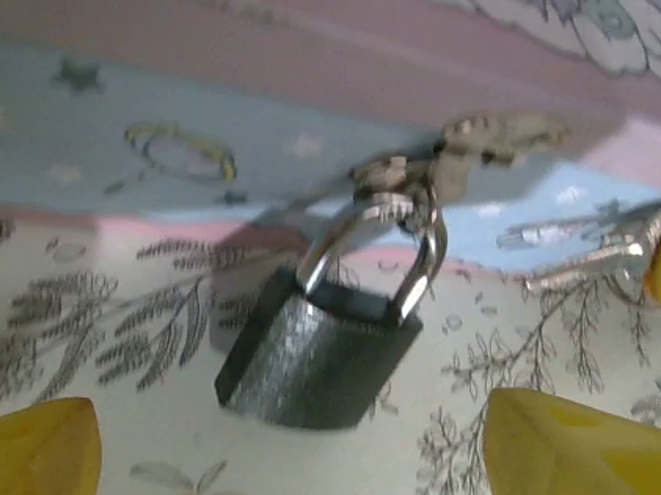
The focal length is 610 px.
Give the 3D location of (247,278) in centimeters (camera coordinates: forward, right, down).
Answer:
(13.5, -1.9, 0.7)

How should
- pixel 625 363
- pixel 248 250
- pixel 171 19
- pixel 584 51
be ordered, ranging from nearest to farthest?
pixel 171 19
pixel 584 51
pixel 248 250
pixel 625 363

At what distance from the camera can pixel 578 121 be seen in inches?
3.64

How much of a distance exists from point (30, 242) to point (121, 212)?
0.058 ft

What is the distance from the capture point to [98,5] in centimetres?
5.9

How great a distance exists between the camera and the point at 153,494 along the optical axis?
0.363 ft

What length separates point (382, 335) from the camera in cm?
11.6

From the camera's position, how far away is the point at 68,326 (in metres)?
0.11

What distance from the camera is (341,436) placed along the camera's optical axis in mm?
136

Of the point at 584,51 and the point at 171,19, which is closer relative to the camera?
the point at 171,19

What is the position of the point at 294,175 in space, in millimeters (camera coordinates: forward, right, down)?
(105, -6, -12)

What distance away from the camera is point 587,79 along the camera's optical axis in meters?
0.09

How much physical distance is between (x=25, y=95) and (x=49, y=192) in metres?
0.03

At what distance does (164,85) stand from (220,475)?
7.7 cm

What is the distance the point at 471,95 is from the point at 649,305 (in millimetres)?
164

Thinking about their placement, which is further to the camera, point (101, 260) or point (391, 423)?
point (391, 423)

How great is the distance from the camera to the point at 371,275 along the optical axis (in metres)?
0.15

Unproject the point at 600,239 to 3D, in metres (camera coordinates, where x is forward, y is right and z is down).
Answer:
(0.151, 0.064, -0.002)

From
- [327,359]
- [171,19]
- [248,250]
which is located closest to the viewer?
[171,19]

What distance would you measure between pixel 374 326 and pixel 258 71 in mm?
57

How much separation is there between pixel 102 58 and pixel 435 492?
119 mm

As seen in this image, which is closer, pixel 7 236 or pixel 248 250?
pixel 7 236

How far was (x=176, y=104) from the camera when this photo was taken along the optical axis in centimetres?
7.9
